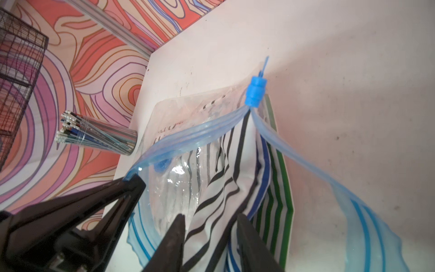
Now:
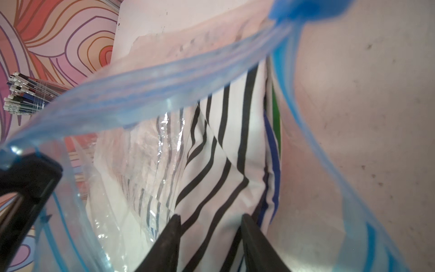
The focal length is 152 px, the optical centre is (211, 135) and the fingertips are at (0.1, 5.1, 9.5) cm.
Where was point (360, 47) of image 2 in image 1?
[331, 137]
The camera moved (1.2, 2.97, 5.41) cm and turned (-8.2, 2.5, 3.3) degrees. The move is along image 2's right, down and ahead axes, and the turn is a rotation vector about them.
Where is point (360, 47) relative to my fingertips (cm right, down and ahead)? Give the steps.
Match in image 1: (331, 137)
Lens distortion: small, but non-square pixels can throw off triangulation
Estimated depth ≈ 10.8 cm
Right of the camera ≈ 10.6 cm
Down from the camera ≈ -5.9 cm
Offset = (right, down, depth) - fingertips = (10.6, -5.9, 10.8) - (0.1, 5.1, 9.5) = (10.5, -11.0, 1.3) cm
If I closed now, would that point be between the fingertips? no
